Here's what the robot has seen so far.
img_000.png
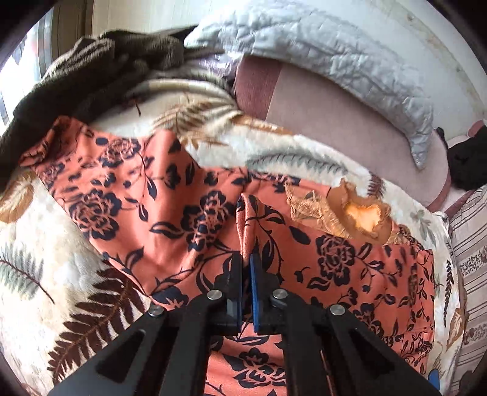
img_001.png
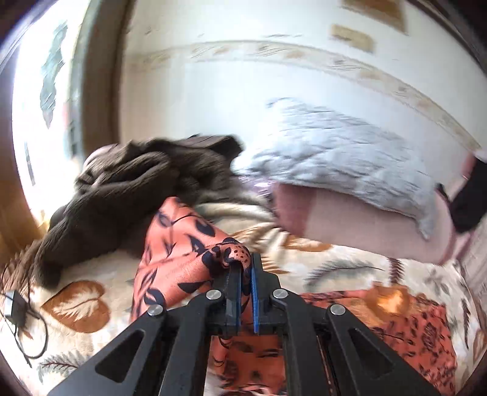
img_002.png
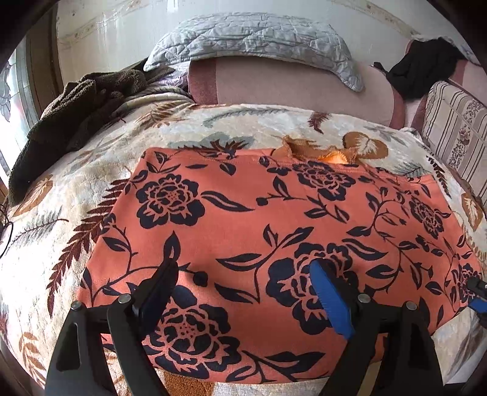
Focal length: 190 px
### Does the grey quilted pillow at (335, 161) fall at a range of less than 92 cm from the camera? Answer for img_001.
Yes

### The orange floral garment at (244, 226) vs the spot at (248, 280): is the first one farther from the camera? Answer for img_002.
Yes

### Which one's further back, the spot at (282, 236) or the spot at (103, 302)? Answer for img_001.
spot at (282, 236)

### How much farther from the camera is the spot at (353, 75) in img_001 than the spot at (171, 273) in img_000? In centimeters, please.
33.1

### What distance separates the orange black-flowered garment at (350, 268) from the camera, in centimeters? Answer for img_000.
19.8

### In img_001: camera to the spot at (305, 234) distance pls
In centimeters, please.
50.6

